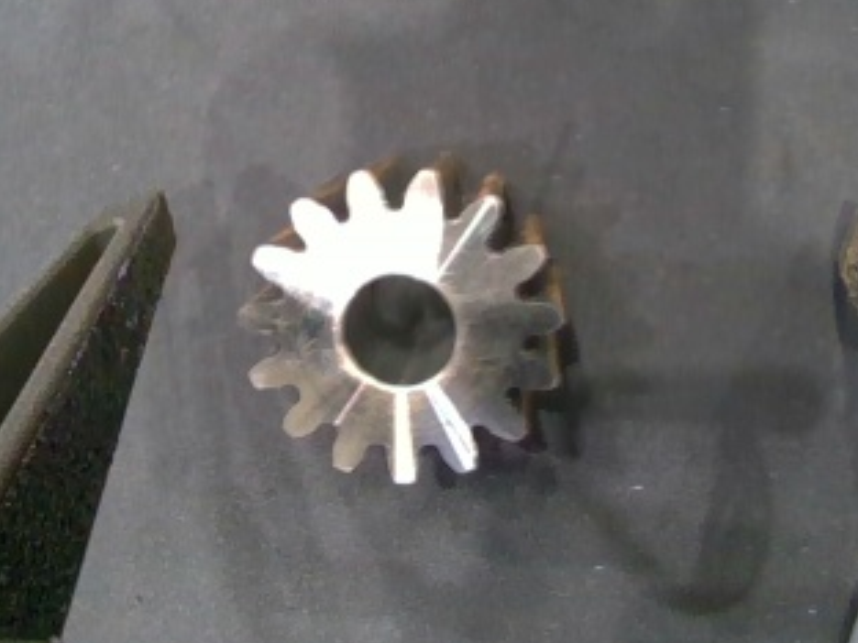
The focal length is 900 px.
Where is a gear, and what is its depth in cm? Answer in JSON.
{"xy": [353, 333], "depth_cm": 12.8}
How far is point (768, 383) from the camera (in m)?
0.137
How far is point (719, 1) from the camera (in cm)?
12.8
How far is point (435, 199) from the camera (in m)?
0.116
